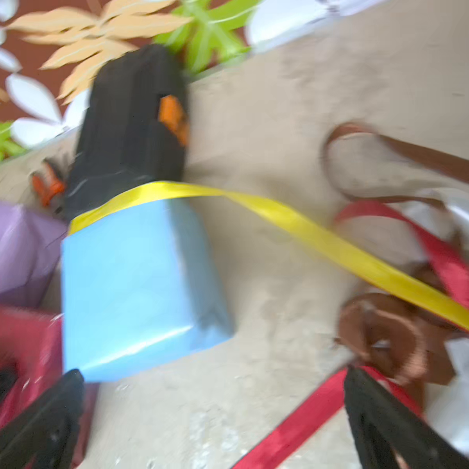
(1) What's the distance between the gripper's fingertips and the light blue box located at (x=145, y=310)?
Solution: Approximately 13.0 centimetres.
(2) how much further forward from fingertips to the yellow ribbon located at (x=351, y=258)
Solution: Approximately 13.0 centimetres.
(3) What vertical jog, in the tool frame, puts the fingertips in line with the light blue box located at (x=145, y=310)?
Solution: 5.9 centimetres down.
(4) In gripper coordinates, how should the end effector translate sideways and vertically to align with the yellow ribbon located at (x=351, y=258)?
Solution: 11.6 centimetres to the right, 3.0 centimetres down.
